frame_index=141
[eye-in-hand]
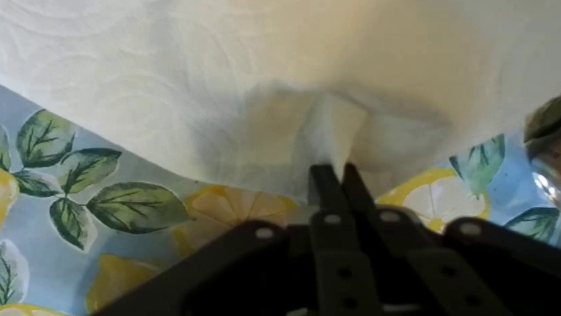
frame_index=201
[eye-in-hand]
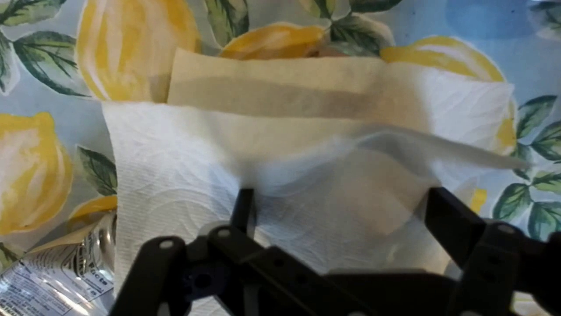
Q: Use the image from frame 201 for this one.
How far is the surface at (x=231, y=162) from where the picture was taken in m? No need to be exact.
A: 0.16 m
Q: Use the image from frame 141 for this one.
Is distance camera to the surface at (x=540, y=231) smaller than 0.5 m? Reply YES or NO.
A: YES
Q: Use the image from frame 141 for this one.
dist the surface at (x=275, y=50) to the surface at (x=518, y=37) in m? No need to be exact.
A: 0.08 m
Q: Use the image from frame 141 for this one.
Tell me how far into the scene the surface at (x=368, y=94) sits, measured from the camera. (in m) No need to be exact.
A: 0.17 m
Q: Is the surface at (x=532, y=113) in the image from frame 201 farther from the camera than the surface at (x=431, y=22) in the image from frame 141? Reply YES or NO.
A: YES
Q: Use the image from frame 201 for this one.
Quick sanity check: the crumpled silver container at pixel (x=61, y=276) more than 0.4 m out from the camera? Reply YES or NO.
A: NO
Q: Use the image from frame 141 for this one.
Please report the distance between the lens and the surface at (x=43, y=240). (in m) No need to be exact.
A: 0.27 m
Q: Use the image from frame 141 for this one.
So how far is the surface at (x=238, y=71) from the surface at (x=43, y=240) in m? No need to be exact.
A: 0.17 m
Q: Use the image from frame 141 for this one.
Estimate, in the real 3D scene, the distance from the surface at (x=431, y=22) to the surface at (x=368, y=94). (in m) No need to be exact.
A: 0.03 m
